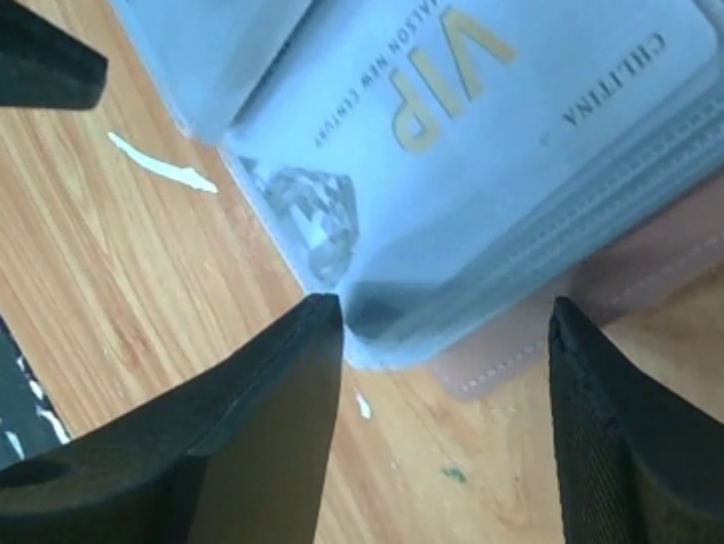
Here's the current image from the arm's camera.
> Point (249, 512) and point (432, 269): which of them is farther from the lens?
point (432, 269)
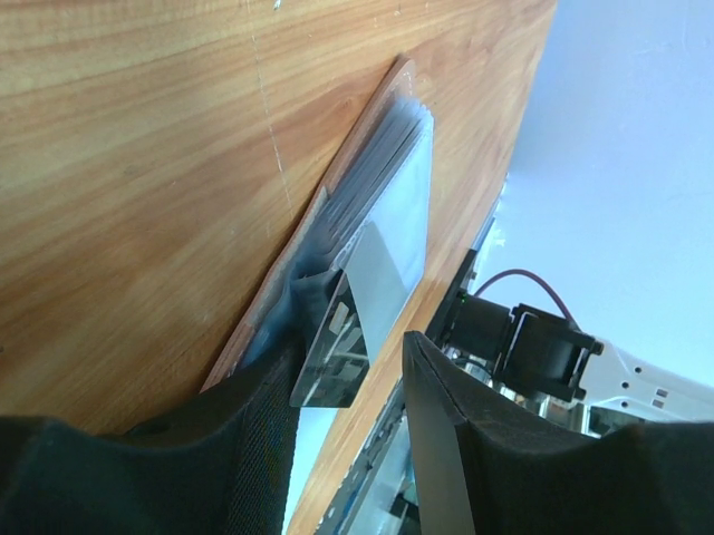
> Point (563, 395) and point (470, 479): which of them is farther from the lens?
point (563, 395)
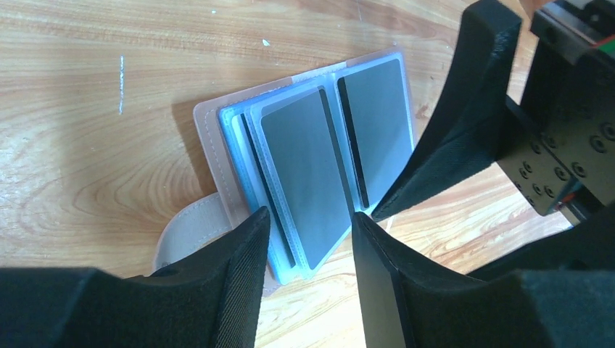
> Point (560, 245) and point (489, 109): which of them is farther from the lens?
point (489, 109)
